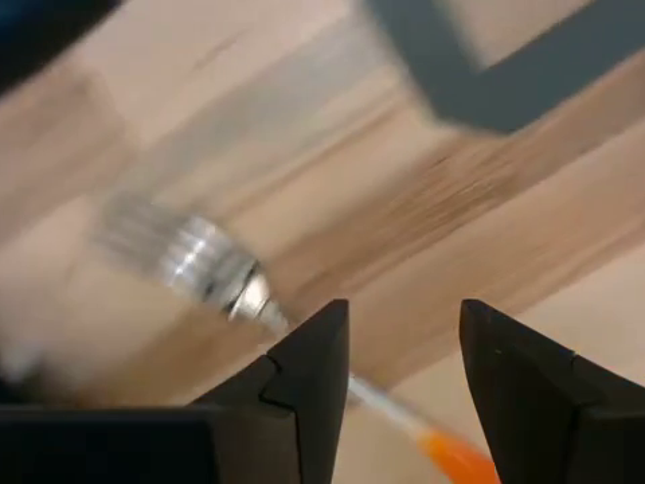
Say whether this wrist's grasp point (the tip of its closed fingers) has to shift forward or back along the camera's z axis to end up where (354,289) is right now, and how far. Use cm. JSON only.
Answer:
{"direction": "forward", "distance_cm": 6.1}

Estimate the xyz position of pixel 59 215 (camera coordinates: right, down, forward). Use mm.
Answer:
(-96, -10, 170)

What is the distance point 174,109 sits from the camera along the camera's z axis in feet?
0.522

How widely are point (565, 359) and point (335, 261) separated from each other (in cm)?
10.5

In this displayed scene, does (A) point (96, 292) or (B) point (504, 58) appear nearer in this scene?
(B) point (504, 58)

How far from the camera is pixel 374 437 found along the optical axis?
0.181m

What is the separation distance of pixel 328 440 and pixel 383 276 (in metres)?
0.093

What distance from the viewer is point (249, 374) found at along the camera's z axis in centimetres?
6.9

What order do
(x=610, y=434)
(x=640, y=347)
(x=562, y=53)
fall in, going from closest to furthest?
(x=610, y=434), (x=562, y=53), (x=640, y=347)

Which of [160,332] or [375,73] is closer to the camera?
[375,73]

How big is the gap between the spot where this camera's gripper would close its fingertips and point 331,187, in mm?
69

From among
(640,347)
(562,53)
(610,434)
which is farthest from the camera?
(640,347)

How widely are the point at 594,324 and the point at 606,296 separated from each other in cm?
1.3

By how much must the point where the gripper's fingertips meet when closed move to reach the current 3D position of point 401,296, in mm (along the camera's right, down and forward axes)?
(9, 1, 61)

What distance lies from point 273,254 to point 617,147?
0.136 m

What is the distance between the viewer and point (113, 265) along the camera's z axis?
0.565ft

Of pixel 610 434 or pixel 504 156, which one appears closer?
pixel 610 434

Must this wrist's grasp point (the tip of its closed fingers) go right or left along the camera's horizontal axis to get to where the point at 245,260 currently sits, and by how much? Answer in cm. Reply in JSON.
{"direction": "left", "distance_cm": 5.0}

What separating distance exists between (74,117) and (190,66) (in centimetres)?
4.5

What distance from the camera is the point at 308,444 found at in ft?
0.213

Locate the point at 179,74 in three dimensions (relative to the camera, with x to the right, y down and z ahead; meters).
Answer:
(-0.049, -0.058, 0.157)

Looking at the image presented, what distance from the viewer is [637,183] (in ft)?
0.504

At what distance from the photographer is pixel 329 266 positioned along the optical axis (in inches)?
6.59

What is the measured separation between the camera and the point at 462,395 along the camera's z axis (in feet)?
0.575

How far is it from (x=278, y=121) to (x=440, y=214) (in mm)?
68

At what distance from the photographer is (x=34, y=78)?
16.0 cm

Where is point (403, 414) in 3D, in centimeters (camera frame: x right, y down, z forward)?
(3.4, 7.2, 17.9)
